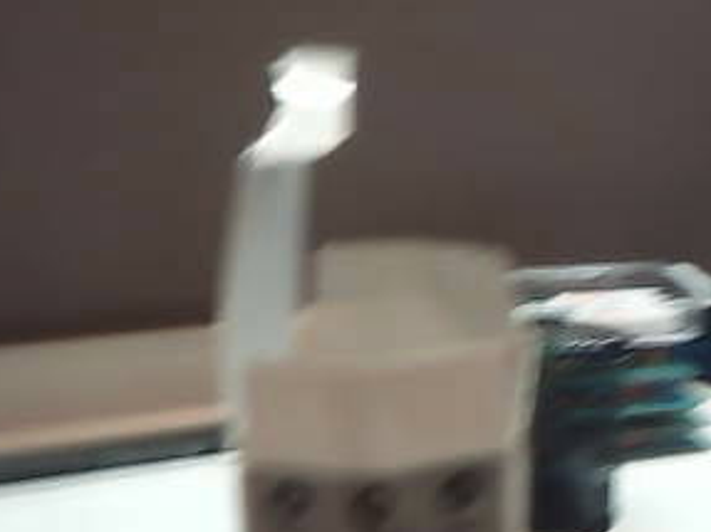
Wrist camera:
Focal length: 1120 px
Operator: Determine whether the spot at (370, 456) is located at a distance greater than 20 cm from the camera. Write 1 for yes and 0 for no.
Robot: 1
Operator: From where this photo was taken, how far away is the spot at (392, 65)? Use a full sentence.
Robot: The spot at (392, 65) has a depth from the camera of 80.1 cm.
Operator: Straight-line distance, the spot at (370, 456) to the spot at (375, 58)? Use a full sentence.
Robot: The segment joining the spot at (370, 456) and the spot at (375, 58) has a length of 54.2 cm.
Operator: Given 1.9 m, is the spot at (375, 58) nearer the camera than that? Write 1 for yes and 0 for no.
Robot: 1
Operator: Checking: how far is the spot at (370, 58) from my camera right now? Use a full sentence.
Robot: In this image, the depth of the spot at (370, 58) is roughly 79.5 cm.
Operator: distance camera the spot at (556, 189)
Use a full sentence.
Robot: The camera sees the spot at (556, 189) at a depth of 86.7 cm.
